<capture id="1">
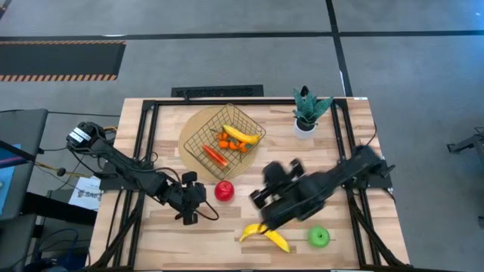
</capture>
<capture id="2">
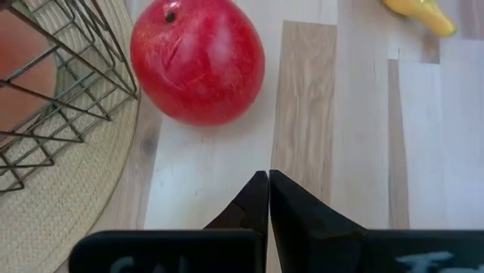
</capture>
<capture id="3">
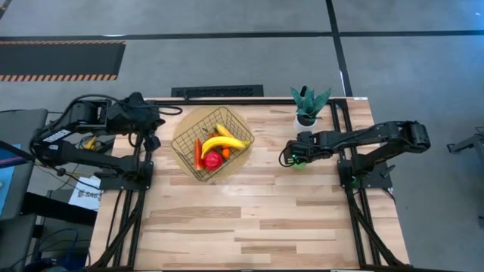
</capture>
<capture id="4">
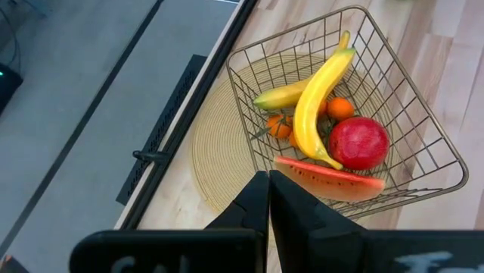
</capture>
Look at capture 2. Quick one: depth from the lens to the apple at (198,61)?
5.1 inches
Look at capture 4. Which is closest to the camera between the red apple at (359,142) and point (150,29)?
the red apple at (359,142)
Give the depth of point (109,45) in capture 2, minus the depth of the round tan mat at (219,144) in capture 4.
-10.9 inches
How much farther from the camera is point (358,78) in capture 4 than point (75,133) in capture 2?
10.4 inches
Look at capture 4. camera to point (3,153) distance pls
71.6 inches
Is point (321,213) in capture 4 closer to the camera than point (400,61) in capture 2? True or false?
true
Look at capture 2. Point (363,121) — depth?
7.6 inches
